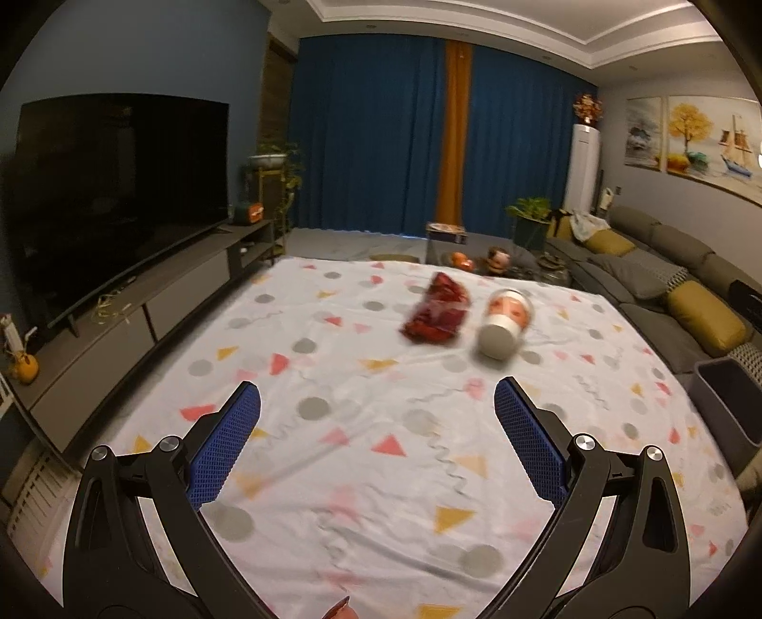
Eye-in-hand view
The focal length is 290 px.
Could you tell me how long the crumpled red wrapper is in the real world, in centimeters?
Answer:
9.1cm, roughly.
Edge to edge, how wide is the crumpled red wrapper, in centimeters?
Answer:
I'd say 6.1cm.
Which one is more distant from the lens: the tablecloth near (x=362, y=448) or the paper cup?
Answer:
The paper cup is the more distant one.
